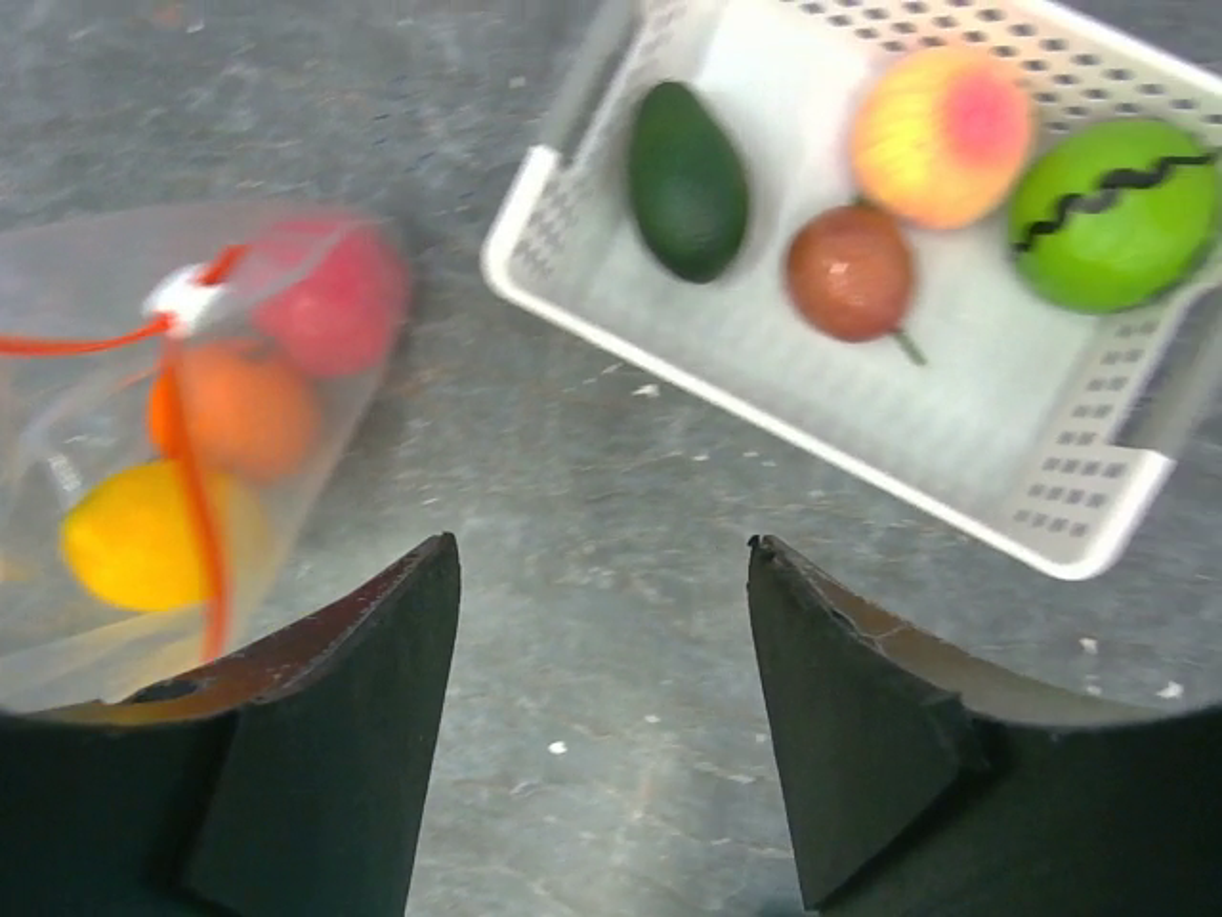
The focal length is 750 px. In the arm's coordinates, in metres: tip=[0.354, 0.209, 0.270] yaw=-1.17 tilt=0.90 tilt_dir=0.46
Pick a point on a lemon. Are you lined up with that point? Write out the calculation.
Lemon: pixel (128, 543)
Going straight down, the gripper lands at: (643, 495)
Offset right in the image ≈ -0.217 m
Offset up in the image ≈ -0.017 m
Image right, in the arm's axes = (cos(yaw), sin(yaw)) = (cos(-1.17), sin(-1.17)) = (0.390, -0.921)
Image up, in the arm's axes = (-sin(yaw), cos(yaw)) = (0.921, 0.390)
Move = offset right · image right + offset up · image up = -0.217 · (0.390, -0.921) + (-0.017) · (0.921, 0.390) = (-0.100, 0.193) m
Goal = tip + move = (0.354, 0.209) + (-0.100, 0.193) = (0.254, 0.402) m
Distance to move = √((-0.100)² + 0.193²) = 0.217 m
Lined up (within 0.02 m)? 0.217 ≥ 0.02, so no
